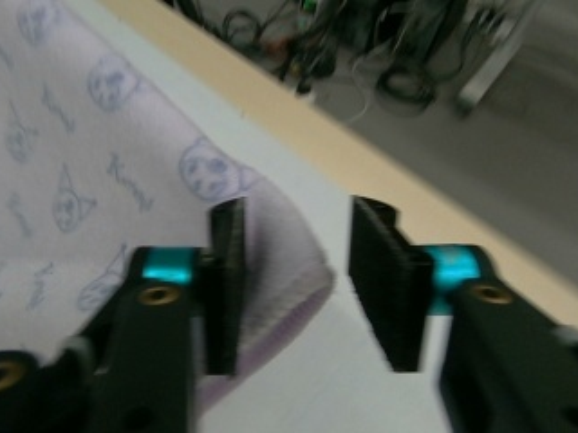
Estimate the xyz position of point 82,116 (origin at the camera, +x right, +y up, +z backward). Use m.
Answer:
(-0.099, 0.048, -0.180)

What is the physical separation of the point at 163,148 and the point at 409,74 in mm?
1409

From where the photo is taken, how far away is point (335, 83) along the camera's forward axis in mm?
1336

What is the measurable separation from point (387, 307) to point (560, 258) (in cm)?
117.2

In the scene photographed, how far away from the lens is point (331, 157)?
0.34m

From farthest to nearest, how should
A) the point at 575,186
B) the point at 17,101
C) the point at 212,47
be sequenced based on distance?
1. the point at 575,186
2. the point at 212,47
3. the point at 17,101

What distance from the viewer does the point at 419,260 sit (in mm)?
80

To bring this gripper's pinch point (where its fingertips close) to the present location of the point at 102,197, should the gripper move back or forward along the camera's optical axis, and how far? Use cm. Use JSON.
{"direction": "forward", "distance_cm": 6.3}

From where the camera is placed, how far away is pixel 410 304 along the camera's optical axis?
7.9 centimetres

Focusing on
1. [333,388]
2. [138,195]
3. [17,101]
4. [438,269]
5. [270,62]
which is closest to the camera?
[438,269]

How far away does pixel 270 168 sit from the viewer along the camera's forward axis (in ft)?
1.06

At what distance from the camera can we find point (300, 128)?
357 mm

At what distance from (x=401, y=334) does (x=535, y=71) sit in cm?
177.3

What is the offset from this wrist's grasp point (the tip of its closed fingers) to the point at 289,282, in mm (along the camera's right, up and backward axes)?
(0, -12, -10)

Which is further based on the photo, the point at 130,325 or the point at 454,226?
the point at 454,226

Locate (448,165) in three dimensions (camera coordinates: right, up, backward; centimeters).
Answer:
(46.4, 15.1, -118.6)

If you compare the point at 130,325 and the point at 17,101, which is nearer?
the point at 130,325

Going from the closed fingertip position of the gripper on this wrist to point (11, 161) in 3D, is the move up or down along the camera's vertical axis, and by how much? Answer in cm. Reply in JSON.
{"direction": "up", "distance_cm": 3.7}

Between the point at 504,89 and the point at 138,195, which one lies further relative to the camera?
the point at 504,89

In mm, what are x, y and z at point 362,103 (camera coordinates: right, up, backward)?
(234, 366, -1293)

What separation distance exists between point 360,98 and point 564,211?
0.67 metres

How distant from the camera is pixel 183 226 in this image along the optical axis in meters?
0.16

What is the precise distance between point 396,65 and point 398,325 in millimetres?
1496

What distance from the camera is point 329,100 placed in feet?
4.22

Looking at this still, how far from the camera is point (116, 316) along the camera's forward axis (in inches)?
2.46

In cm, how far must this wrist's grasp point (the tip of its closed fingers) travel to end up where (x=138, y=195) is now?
8.7

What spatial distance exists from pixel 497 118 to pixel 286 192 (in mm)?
1260
